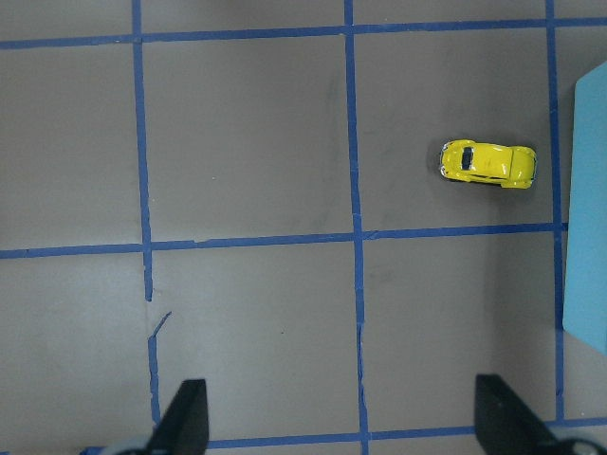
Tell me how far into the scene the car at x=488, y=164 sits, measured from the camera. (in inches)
Approximately 18.9in.
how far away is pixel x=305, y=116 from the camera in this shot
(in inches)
Approximately 20.1in.
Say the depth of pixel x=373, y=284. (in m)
Approximately 0.521m.
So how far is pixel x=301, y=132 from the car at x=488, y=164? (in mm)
Approximately 211mm.
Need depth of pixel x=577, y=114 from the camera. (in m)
Approximately 0.501m.
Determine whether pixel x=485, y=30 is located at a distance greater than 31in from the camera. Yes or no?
No.
